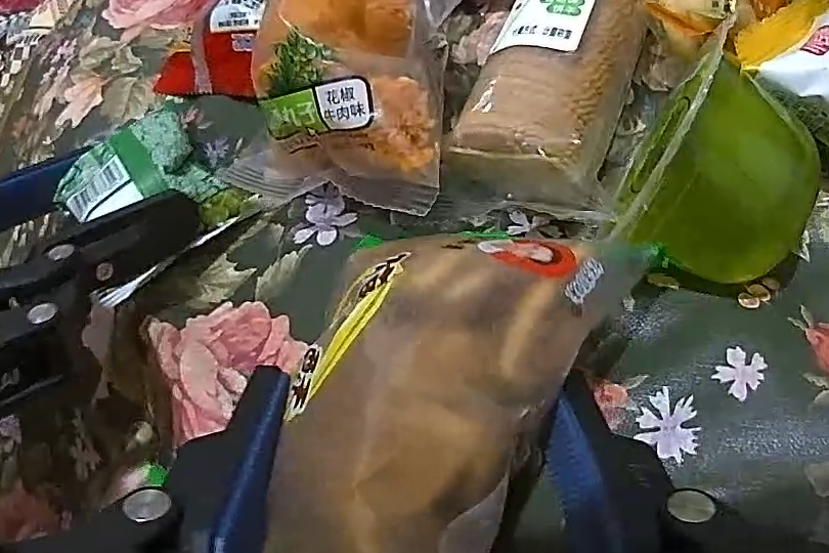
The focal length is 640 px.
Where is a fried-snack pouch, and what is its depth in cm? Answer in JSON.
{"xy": [353, 68], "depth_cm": 14.0}
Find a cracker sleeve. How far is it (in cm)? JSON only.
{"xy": [558, 54], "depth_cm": 14.2}
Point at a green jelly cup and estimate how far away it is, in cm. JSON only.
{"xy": [721, 180], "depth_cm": 11.2}
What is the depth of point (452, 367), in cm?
10.4
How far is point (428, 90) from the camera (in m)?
0.15
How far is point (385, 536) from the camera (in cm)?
9.1
